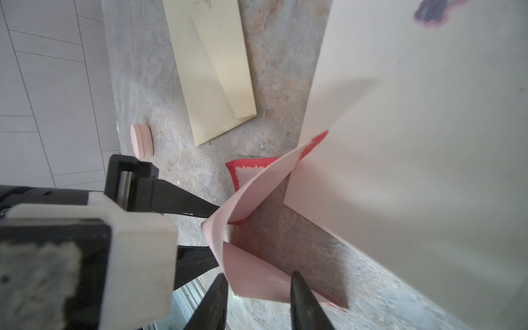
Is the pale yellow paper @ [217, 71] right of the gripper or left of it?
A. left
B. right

A.

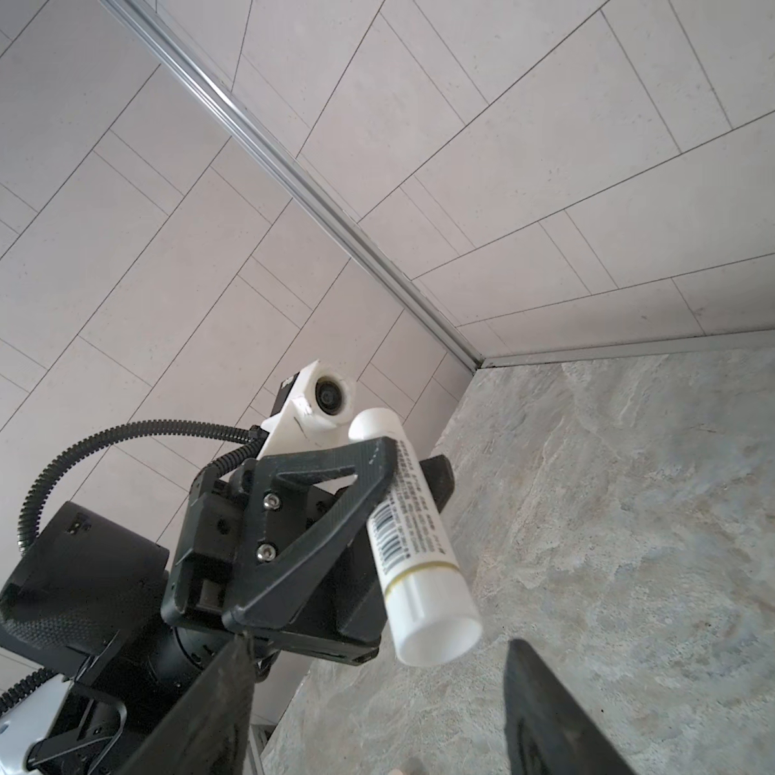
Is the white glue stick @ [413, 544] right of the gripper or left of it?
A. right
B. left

A.

